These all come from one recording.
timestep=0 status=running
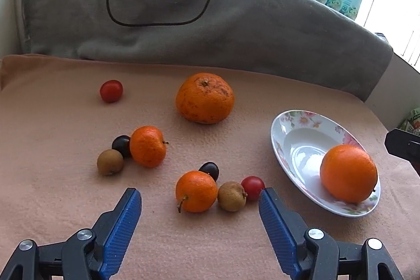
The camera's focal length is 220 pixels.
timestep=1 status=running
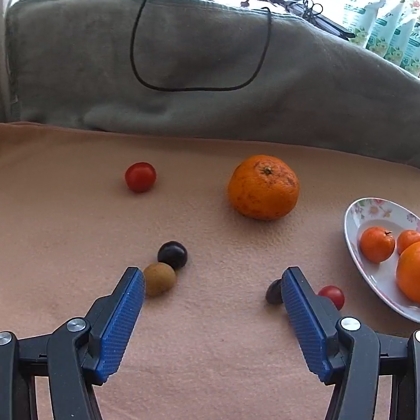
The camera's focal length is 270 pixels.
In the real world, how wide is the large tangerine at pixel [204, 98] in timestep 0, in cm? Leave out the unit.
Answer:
7.2
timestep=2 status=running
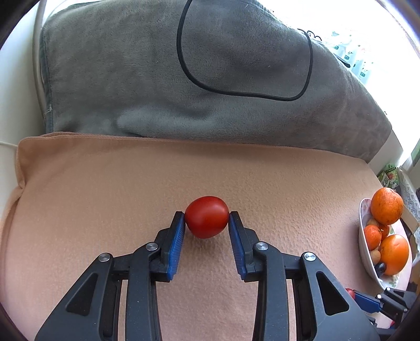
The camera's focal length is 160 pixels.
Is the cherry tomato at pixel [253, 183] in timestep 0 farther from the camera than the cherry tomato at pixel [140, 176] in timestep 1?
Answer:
No
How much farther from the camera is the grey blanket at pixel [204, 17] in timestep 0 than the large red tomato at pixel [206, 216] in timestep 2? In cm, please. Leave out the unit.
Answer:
19.7
